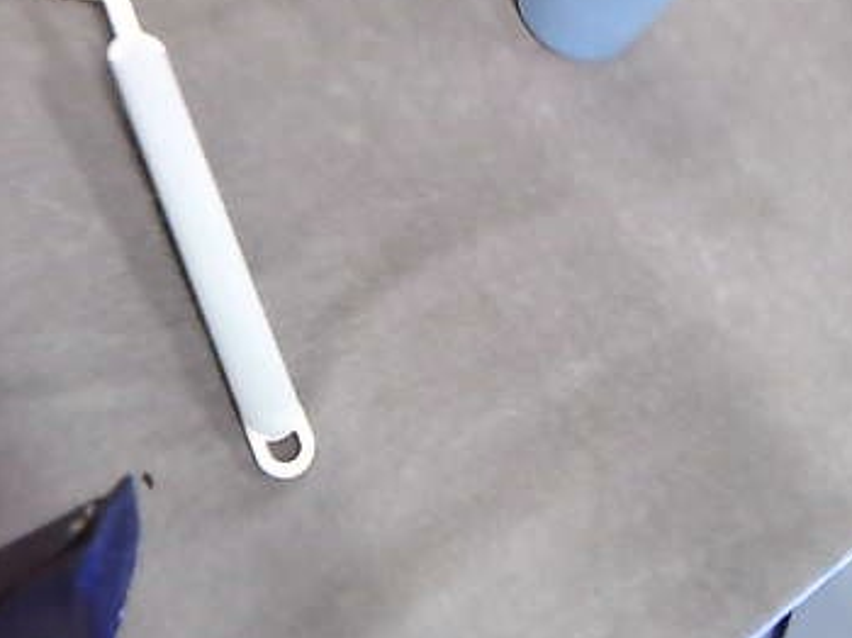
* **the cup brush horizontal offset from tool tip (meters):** 0.11 to the left
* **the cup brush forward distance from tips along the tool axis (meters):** 0.25
